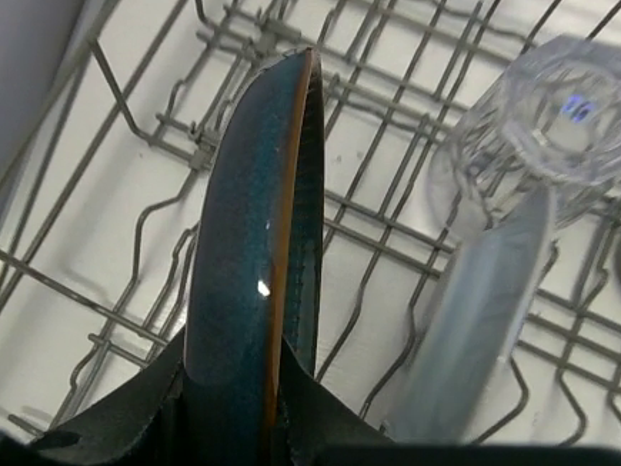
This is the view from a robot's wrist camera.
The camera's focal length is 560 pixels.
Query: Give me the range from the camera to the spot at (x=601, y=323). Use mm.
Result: 321 millimeters
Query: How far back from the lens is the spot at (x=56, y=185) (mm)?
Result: 323 millimeters
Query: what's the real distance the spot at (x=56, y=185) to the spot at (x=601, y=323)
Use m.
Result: 0.32 meters
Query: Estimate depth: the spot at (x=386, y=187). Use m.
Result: 0.34 meters
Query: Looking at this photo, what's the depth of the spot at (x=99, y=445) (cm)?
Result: 7 centimeters
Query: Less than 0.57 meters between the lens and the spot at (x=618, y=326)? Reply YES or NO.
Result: YES
